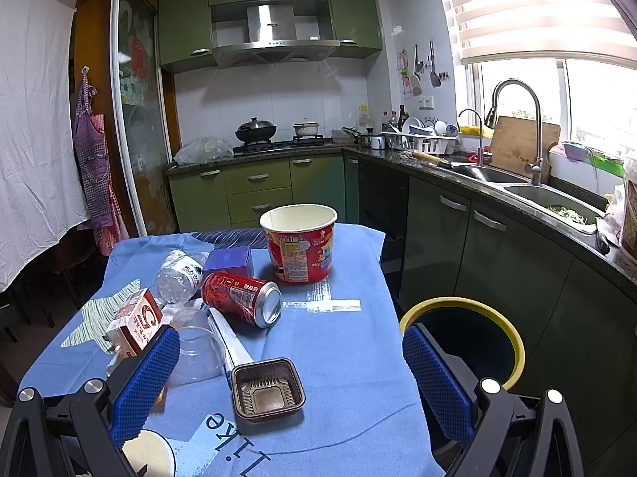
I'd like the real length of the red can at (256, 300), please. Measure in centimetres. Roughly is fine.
12 centimeters
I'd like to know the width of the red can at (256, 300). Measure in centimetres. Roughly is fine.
5 centimeters
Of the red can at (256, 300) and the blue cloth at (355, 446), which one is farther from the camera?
the red can
